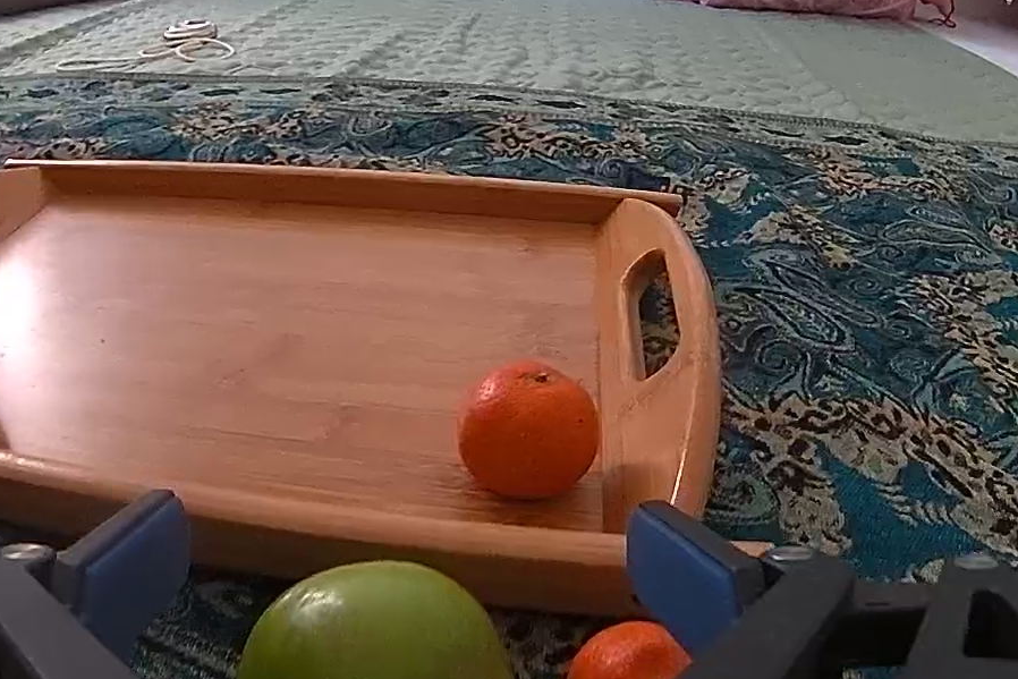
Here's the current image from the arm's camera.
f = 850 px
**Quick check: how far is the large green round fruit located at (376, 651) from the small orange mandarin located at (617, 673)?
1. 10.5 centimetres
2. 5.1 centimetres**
2

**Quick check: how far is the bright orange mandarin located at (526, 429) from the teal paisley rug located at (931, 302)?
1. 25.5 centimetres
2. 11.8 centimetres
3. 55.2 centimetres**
1

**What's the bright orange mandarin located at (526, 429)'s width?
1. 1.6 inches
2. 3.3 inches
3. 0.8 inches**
1

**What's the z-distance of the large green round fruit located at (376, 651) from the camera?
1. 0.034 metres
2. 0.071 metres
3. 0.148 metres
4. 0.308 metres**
3

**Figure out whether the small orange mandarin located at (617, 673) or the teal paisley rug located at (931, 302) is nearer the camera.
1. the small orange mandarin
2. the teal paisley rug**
1

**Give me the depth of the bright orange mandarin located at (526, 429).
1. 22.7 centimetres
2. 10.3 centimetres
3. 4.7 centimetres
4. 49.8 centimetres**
1

